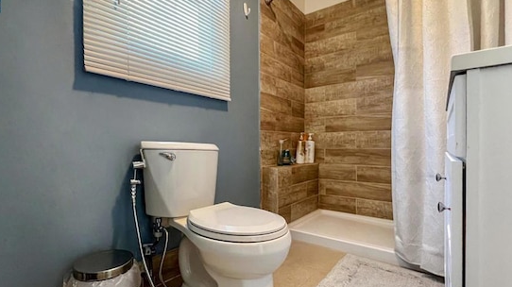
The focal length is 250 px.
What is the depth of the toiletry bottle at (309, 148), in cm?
240.2
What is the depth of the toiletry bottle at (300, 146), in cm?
236.5
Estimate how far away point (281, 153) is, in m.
2.16
